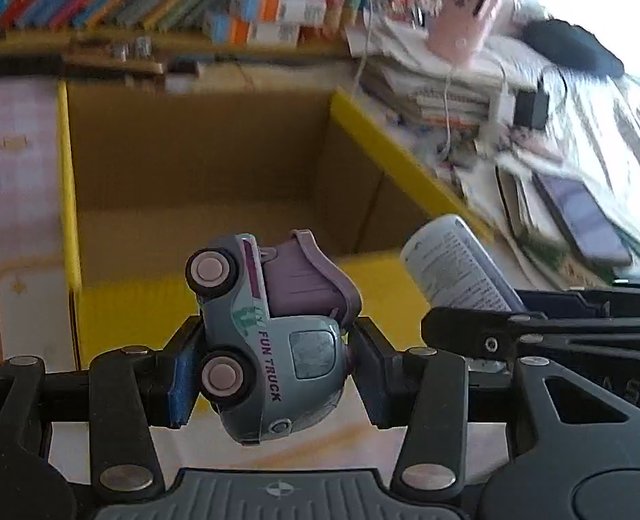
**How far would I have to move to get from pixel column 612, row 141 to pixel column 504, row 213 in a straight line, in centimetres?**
I get 111.5cm.

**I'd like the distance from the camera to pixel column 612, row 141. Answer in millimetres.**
Pixel column 612, row 141 sits about 1372mm away.

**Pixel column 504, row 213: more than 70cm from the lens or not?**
no

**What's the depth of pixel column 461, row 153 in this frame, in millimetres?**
Roughly 677mm from the viewpoint.

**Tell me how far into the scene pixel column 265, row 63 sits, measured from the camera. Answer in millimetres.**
Maybe 756mm.

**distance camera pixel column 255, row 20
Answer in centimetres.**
71.0cm, roughly.

